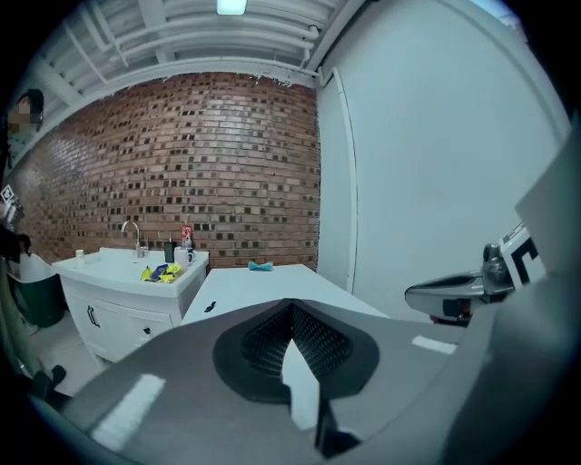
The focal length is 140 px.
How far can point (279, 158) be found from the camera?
38.11 inches

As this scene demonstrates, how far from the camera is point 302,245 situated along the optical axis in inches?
41.96

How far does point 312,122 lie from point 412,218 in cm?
115.3

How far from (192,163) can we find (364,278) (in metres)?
1.303

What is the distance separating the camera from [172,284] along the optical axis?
0.392m

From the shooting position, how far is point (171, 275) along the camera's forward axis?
0.440m

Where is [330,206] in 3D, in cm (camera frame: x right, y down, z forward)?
(29.3, -18.0, 95.1)

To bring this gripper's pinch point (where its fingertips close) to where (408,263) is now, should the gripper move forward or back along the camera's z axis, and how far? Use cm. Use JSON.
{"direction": "forward", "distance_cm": 33.4}

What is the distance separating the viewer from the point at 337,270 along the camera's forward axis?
862 mm

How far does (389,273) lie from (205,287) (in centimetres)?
81.1

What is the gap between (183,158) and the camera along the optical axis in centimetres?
75.7

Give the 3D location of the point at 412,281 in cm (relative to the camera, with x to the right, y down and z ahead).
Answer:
(48.9, 20.2, 42.0)

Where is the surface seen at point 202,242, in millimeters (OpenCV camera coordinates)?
(-594, 71, 841)

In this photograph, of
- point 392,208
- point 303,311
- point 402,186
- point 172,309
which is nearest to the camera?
point 303,311

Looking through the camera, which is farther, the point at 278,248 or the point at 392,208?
the point at 278,248

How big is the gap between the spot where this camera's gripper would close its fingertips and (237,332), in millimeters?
62

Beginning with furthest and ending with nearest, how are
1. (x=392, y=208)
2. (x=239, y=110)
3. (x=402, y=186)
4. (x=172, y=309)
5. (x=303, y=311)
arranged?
(x=239, y=110)
(x=392, y=208)
(x=402, y=186)
(x=172, y=309)
(x=303, y=311)

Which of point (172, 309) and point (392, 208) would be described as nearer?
point (172, 309)

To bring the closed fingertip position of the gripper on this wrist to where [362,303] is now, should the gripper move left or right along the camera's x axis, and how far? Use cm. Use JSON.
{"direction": "right", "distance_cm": 25.4}

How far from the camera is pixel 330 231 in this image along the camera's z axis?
3.124ft

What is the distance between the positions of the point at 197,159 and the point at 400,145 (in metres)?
1.196

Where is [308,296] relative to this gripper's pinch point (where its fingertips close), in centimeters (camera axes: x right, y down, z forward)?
(6.2, 19.8, 38.8)

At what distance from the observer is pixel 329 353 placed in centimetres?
6.3

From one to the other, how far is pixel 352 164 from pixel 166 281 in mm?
1061

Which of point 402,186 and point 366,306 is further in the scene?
point 402,186

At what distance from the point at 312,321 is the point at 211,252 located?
96.5 cm

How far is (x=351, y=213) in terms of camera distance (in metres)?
0.716
